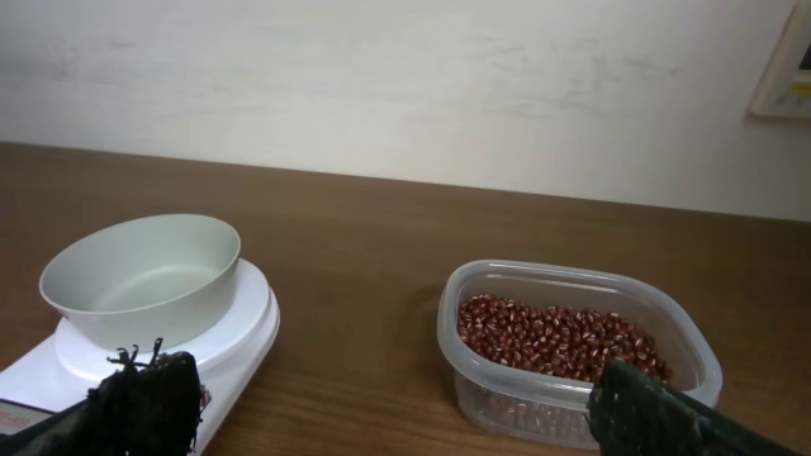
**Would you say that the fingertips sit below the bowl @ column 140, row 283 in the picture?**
Yes.

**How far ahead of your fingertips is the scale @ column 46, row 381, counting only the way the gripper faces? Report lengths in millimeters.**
Close to 124 millimeters.

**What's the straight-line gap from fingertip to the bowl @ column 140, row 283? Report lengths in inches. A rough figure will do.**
Distance is 12 inches.

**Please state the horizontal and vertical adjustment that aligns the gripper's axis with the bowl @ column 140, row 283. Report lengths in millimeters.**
You'd move 208 millimeters to the left and 103 millimeters down.

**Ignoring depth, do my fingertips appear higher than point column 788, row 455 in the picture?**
Yes.

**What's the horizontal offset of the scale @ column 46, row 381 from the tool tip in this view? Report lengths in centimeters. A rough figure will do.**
That's 23 centimeters to the left.

